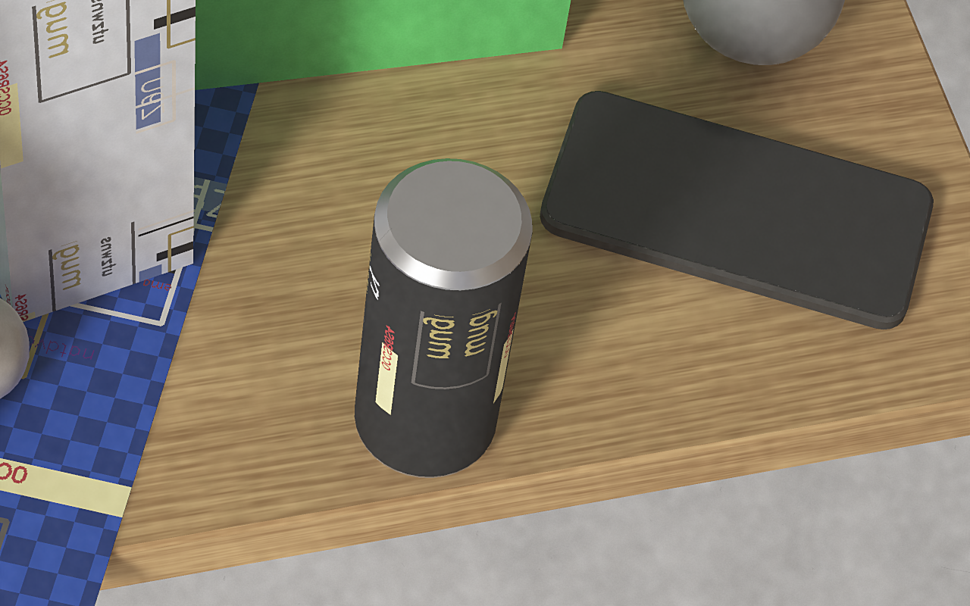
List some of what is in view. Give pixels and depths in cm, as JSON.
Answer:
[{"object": "phone", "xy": [738, 209], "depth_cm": 110.2}]

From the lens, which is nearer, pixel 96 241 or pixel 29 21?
pixel 29 21

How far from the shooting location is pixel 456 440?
1.008 metres

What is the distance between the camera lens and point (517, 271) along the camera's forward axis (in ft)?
3.068

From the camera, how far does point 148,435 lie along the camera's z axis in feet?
3.384

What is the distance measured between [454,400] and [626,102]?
195 mm

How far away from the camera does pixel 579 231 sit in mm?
1090

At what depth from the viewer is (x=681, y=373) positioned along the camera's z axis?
3.503 feet

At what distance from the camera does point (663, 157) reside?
1.113 metres

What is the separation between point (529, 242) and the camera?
0.935 metres

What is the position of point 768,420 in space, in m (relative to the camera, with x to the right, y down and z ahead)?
(0.107, 0.044, 1.059)

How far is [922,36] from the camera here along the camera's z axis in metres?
2.308

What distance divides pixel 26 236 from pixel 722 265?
26.9 cm

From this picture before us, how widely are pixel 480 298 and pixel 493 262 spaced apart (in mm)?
14

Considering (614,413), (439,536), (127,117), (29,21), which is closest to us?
(29,21)

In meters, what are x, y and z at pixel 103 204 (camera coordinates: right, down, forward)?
(-0.138, -0.035, 1.013)

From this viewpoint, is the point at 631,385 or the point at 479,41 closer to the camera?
the point at 631,385

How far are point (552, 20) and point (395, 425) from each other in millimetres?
211
